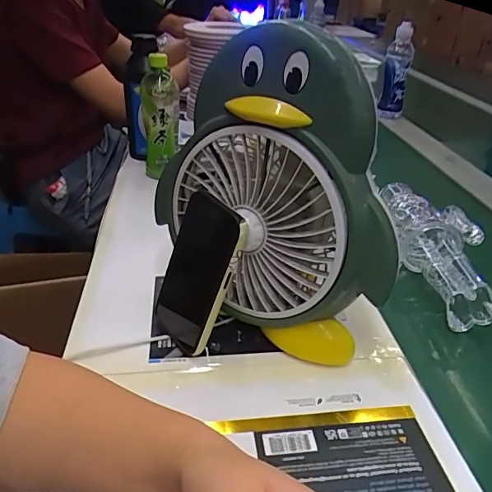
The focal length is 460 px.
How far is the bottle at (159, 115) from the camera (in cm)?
79.7
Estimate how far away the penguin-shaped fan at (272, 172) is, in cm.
43.2
